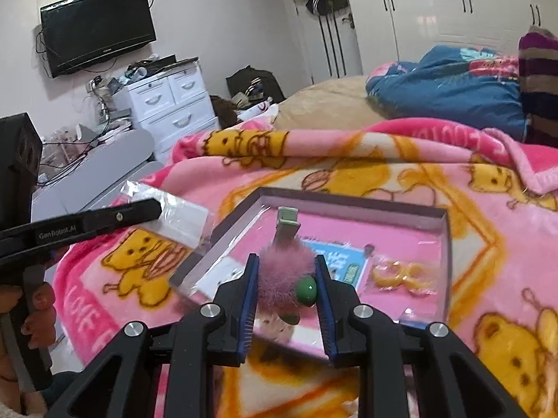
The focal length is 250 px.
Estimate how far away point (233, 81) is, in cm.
213.8
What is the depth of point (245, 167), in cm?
56.9
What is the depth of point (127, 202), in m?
0.194
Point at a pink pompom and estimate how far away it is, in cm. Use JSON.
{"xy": [286, 263], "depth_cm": 11.0}
